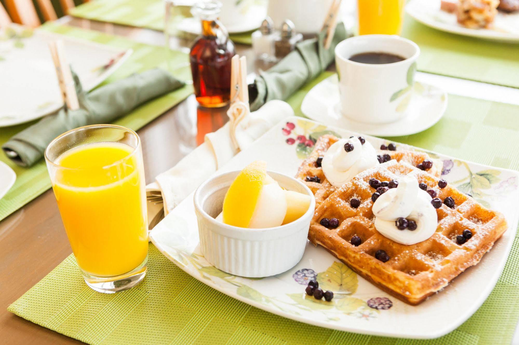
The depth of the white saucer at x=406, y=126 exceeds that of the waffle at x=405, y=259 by 18.5 cm.
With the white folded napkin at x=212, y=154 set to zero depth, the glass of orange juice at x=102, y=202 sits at -14.7 cm.
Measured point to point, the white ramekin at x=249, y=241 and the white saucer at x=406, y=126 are 26.2 cm apart.
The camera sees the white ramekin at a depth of 51.4 cm.
